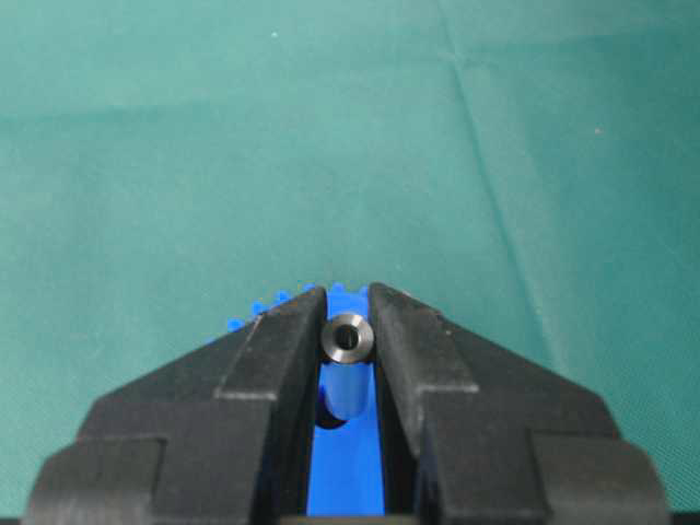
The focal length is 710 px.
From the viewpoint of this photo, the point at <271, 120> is 28.9 cm away.
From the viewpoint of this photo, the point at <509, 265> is 26.0 cm away.
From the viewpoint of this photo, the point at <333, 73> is 29.9 cm away.
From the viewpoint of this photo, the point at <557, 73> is 29.8 cm away.
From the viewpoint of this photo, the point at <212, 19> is 31.2 cm away.
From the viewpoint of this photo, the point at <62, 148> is 28.4 cm away.
